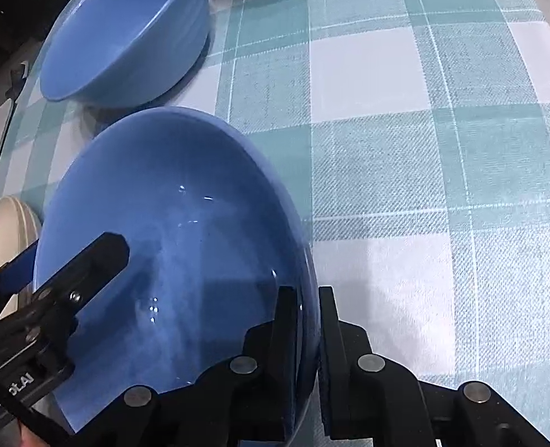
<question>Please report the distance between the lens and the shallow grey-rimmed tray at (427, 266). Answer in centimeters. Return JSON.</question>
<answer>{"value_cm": null}</answer>
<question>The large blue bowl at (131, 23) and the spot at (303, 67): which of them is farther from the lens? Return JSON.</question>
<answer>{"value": "large blue bowl at (131, 23)"}</answer>
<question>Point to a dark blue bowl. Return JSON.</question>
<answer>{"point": [186, 253]}</answer>
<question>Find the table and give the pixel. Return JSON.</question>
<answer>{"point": [426, 107]}</answer>
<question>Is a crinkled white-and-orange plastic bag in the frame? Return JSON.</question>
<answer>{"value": false}</answer>
